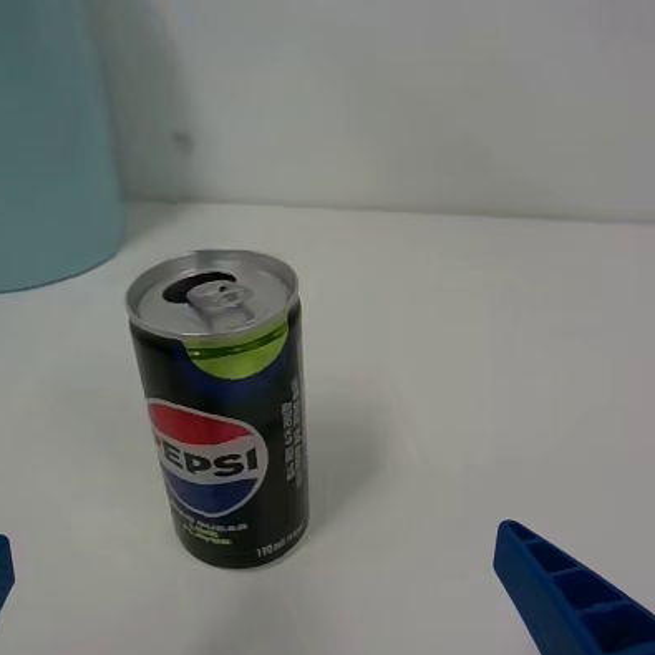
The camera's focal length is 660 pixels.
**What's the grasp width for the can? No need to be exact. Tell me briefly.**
Best guess: 49 mm.

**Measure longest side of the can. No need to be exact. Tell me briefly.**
It comes to about 112 mm.

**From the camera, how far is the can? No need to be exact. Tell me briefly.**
Depth: 192 mm.

